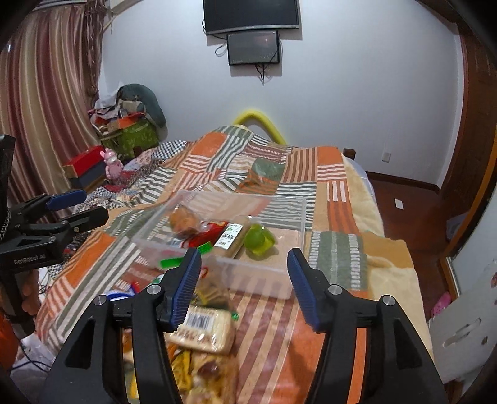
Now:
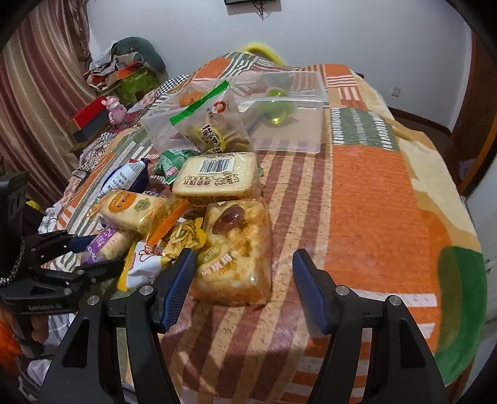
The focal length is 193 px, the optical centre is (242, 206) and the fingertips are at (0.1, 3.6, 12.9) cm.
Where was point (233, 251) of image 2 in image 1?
[210, 391]
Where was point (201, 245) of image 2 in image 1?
[188, 387]
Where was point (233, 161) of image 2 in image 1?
[213, 320]
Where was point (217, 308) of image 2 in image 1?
out of view
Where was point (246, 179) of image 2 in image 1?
[221, 341]
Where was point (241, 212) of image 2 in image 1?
[216, 367]
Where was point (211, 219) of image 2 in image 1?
[195, 363]
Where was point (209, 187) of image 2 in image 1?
[193, 342]
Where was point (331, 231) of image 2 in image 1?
[281, 377]
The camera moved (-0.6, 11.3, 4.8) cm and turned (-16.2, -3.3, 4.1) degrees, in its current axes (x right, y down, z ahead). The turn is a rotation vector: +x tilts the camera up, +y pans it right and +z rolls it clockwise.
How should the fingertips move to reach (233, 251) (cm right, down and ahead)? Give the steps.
In image 1: (210, 391)
Lens distortion: too large to triangulate
Estimated depth: about 11.5 cm
Right of the camera = (x - centre x) * depth / focal length = (233 - 242) * 11.5 / 193 = -0.5 cm
Down from the camera = (y - centre y) * depth / focal length = (251 - 206) * 11.5 / 193 = 2.7 cm
Offset = (right, down, depth) - fingertips = (-0.5, 2.7, 11.5) - (0.1, 3.6, 12.9) = (-0.6, -0.9, -1.4) cm
Between the fingers? maybe
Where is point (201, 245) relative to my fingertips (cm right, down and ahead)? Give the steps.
In image 1: (188, 387)
Lens distortion: too large to triangulate
Estimated depth: about 12.1 cm
Right of the camera = (x - centre x) * depth / focal length = (201 - 242) * 12.1 / 193 = -2.6 cm
Down from the camera = (y - centre y) * depth / focal length = (245 - 206) * 12.1 / 193 = 2.4 cm
Offset = (right, down, depth) - fingertips = (-2.6, 2.4, 12.1) - (0.1, 3.6, 12.9) = (-2.7, -1.2, -0.8) cm
Between the fingers? maybe
